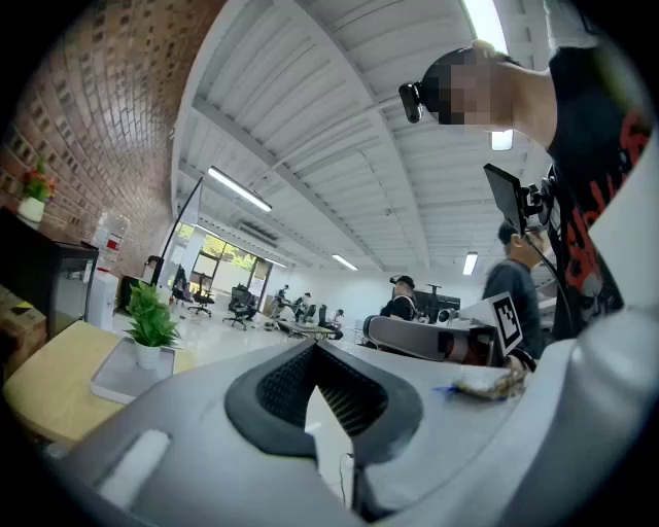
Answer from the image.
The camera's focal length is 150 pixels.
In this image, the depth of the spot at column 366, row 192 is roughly 2.42 meters.
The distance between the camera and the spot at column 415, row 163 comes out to 1.65 meters.
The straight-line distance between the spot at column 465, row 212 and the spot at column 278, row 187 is 3.38 meters.
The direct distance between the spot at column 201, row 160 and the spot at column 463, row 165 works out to 4.34 meters.
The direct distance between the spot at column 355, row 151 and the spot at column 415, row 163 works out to 0.78 meters.
